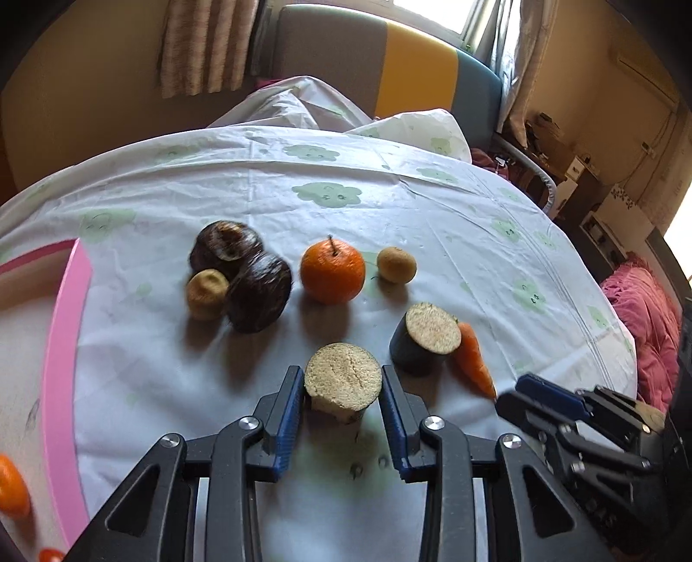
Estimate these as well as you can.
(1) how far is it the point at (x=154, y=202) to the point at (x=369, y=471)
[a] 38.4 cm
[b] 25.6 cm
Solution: [b]
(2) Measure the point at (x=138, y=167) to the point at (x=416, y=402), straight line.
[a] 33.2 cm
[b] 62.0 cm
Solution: [a]
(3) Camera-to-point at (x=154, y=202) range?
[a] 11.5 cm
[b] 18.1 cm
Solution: [b]
